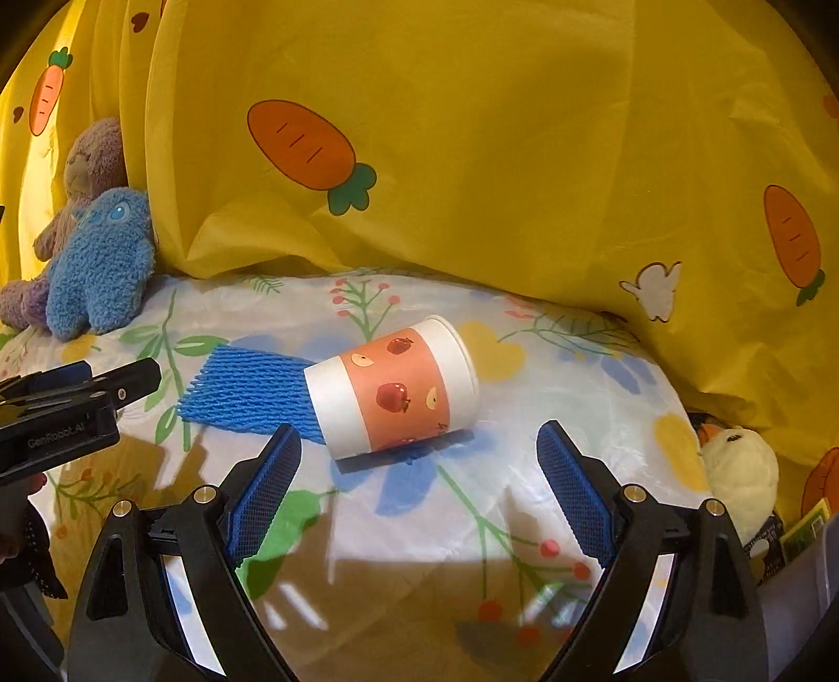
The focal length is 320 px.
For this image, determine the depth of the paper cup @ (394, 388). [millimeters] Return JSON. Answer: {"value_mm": 154}
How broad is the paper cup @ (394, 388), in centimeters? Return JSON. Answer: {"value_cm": 5.7}
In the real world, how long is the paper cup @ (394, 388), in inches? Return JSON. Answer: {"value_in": 3.2}
